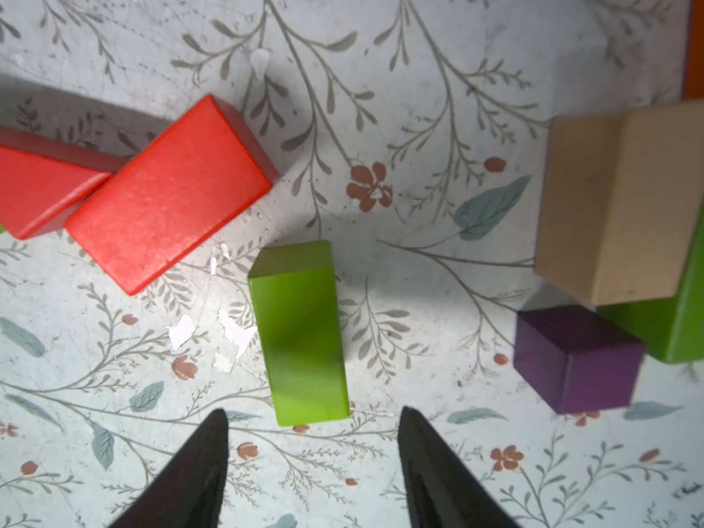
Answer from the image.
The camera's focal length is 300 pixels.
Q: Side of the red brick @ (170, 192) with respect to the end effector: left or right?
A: Left
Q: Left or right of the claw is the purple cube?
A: Right
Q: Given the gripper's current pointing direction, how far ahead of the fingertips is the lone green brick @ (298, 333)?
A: About 1.9 cm
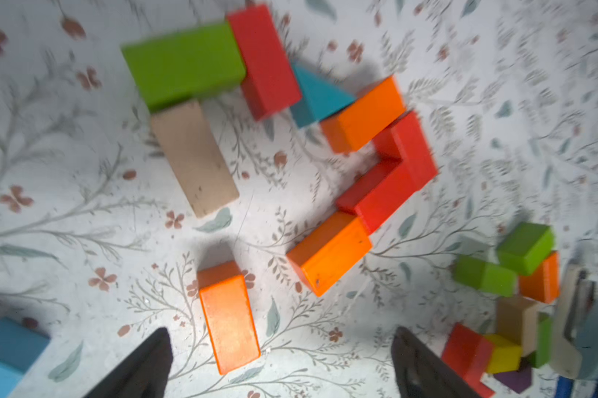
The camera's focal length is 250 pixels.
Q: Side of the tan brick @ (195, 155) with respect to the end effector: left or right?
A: Left
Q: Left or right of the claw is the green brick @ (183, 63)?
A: Left
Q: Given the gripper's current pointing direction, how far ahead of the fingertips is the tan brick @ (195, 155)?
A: About 7.7 cm
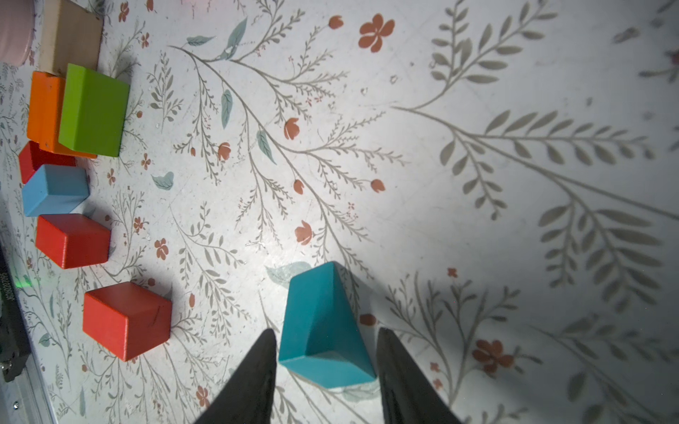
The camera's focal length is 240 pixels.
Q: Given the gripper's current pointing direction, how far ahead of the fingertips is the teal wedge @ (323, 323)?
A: About 0.9 cm
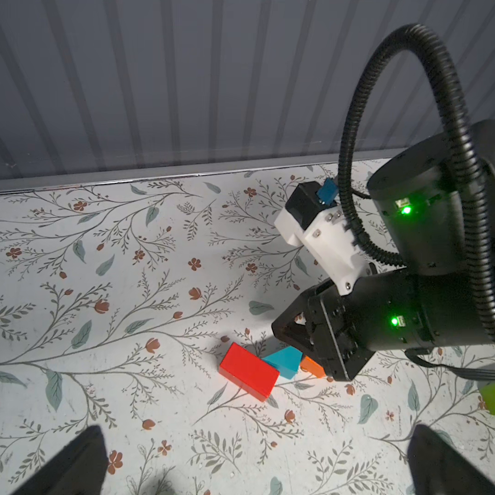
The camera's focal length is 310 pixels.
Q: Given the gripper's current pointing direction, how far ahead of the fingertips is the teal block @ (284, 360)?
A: About 18.7 cm
